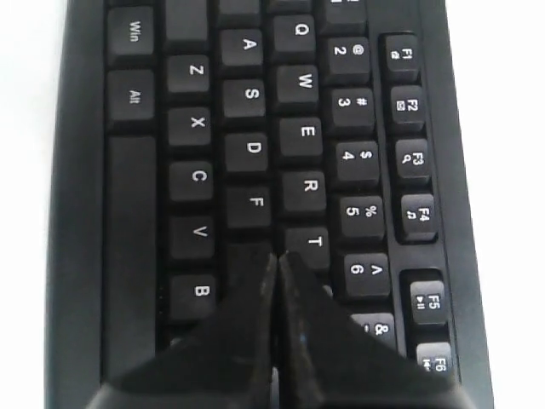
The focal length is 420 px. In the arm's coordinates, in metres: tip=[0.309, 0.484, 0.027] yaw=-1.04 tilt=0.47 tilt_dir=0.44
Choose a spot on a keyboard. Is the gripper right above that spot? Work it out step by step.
Keyboard: at (230, 128)
Going straight down, the gripper lands at: (272, 296)
Offset right in the picture ≈ -0.016 m
Offset up in the picture ≈ 0.057 m
Picture right, in the arm's axes = (cos(yaw), sin(yaw)) = (cos(-1.04), sin(-1.04)) = (0.506, -0.862)
Picture up, in the arm's axes = (-sin(yaw), cos(yaw)) = (0.862, 0.506)
Move = offset right × picture right + offset up × picture up = -0.016 × (0.506, -0.862) + 0.057 × (0.862, 0.506) = (0.041, 0.043) m
New position = tip + move = (0.309, 0.484) + (0.041, 0.043) = (0.350, 0.527) m
Distance to move = √(0.041² + 0.043²) = 0.059 m
Lined up (within 0.02 m)? 0.059 ≥ 0.02, so no
